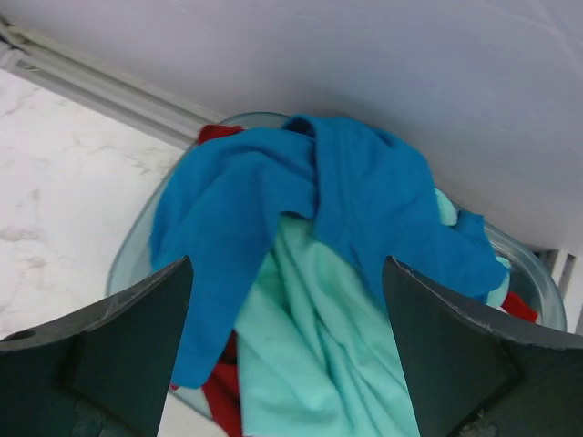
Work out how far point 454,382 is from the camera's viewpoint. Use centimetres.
8.7 centimetres

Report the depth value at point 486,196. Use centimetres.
33.9 centimetres

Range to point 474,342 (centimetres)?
7.7 centimetres

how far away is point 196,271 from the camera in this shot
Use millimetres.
233 millimetres

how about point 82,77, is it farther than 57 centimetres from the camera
no

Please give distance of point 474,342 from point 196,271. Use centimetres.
18.6 centimetres

